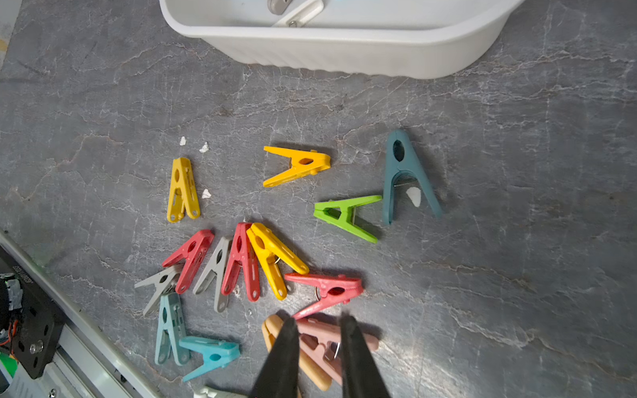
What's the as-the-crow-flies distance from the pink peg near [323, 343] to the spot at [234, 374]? about 3.6 inches
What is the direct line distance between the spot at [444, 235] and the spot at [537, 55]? about 4.4 inches
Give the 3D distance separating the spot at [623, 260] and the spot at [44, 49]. about 25.8 inches
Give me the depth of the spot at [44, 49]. about 15.0 inches
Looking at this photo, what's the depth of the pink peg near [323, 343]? about 7.1 inches
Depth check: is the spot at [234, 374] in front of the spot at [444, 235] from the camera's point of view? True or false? false
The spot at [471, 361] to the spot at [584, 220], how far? about 3.7 inches
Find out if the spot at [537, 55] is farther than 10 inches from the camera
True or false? false
